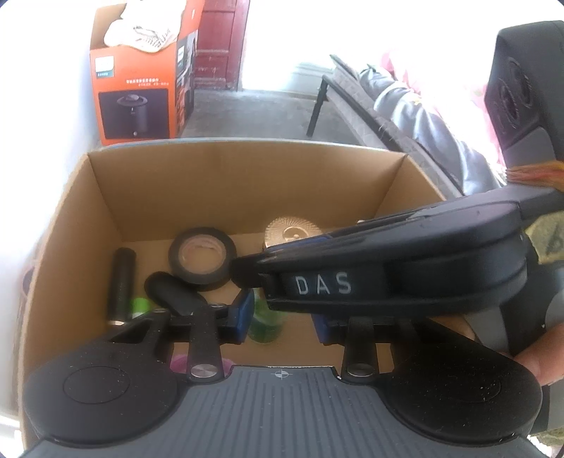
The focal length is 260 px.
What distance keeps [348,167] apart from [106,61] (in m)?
1.129

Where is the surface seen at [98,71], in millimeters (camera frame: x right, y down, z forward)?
(-780, -682, 752)

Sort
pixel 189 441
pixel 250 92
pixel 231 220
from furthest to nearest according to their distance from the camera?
1. pixel 250 92
2. pixel 231 220
3. pixel 189 441

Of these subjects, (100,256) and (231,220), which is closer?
(100,256)

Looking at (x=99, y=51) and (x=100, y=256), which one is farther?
(x=99, y=51)

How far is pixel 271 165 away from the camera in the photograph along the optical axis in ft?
0.727

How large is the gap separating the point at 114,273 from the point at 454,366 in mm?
239

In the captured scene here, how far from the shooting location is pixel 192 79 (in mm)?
1202

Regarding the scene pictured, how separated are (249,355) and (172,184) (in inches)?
6.11

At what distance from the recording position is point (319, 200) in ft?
0.877

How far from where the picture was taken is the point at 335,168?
24.0 cm

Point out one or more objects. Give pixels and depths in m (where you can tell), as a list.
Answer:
- black cylinder [121, 285]: 0.190 m
- gold patterned disc [289, 230]: 0.232 m
- small green tube [139, 306]
- green bottle [265, 322]: 0.178 m

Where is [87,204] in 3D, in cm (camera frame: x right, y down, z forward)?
(-14.3, -2.1, 15.5)

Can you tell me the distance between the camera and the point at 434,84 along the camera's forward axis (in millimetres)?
640

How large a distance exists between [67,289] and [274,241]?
0.163 meters

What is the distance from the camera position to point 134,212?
21.4cm

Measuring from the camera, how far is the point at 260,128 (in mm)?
1365

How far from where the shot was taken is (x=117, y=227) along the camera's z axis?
21.5 cm
